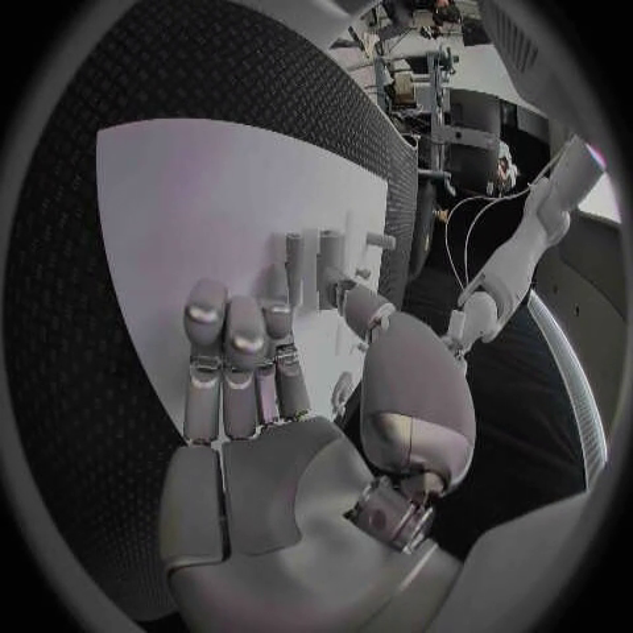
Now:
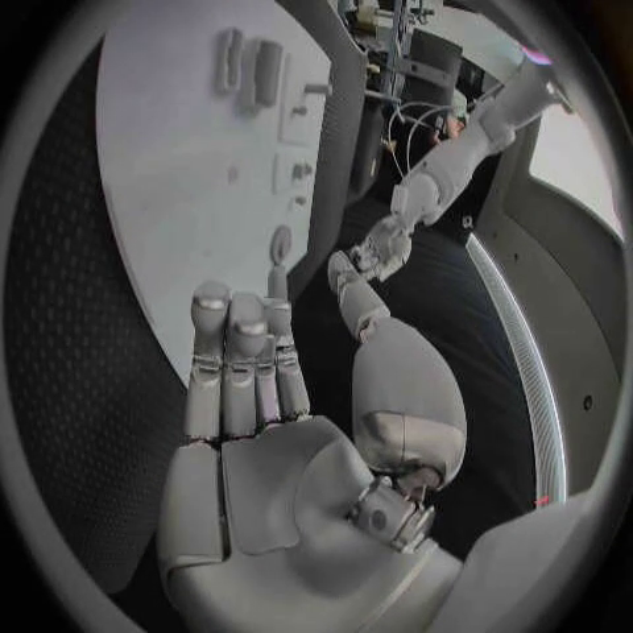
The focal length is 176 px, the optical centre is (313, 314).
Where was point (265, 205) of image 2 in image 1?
[329, 369]
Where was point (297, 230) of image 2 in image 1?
[357, 365]
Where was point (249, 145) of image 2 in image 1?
[314, 335]
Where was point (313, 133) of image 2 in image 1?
[374, 272]
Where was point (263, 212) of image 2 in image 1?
[326, 377]
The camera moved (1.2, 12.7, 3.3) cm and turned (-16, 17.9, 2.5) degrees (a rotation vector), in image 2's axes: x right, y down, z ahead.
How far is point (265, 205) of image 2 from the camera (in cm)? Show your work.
In image 1: (329, 369)
Lens distortion: too large to triangulate
Estimated depth: about 24.4 cm
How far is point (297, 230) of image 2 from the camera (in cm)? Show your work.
In image 1: (357, 365)
Lens distortion: too large to triangulate
Estimated depth: about 37.2 cm
